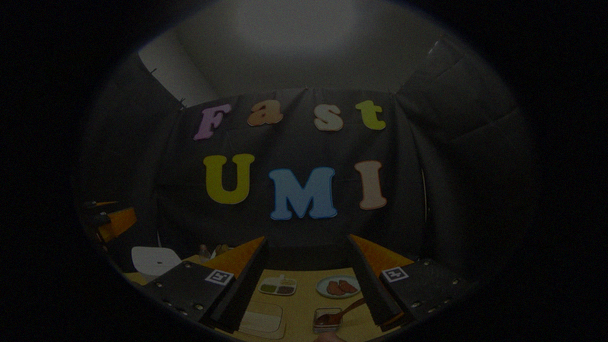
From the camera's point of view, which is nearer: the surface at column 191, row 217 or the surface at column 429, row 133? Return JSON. {"answer": "surface at column 429, row 133"}
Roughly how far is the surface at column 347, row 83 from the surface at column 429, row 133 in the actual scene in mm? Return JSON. {"answer_mm": 1895}
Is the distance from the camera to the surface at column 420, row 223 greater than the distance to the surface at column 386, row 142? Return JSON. {"answer": false}
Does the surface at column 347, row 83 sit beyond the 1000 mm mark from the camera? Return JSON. {"answer": true}
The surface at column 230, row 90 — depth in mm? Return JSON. {"answer_mm": 2238}
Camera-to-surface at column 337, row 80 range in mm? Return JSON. {"answer_mm": 1949}
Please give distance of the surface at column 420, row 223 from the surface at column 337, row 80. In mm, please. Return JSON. {"answer_mm": 2363}
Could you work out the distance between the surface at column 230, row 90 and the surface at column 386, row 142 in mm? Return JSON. {"answer_mm": 2819}
